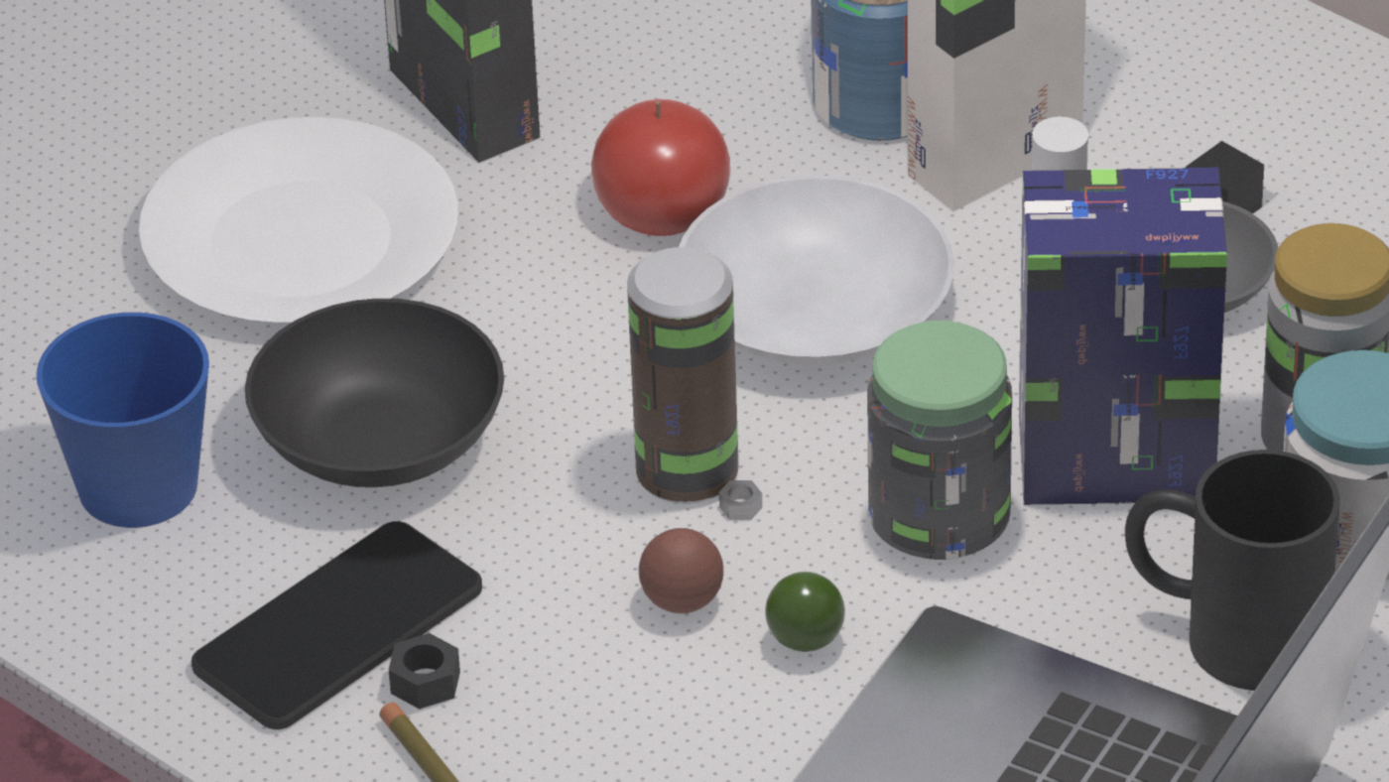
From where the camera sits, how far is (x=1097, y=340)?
2.708m

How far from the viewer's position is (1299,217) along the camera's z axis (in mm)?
2947

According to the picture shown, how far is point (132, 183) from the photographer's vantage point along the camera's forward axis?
299.7 cm

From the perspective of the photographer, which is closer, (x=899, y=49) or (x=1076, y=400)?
(x=1076, y=400)

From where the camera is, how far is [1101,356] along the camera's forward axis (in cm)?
271.5

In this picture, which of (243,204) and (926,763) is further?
(243,204)

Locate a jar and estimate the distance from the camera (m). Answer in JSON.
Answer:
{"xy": [940, 441], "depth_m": 2.693}

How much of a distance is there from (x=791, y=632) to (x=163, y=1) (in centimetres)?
65.4

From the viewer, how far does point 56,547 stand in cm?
278.0

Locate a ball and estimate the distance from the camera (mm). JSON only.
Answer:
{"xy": [681, 571], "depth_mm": 2702}

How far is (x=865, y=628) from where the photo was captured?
2720 millimetres

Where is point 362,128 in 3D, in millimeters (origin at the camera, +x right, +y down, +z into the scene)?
(-182, -144, 2998)

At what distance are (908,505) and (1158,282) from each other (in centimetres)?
17.0

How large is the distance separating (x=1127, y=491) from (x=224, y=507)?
0.462 meters

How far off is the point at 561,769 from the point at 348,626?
0.469 ft

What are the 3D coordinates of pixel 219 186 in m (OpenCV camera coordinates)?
(-0.259, -0.112, 2.978)

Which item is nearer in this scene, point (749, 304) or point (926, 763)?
point (926, 763)

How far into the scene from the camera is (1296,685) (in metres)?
2.442

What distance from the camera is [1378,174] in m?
2.973
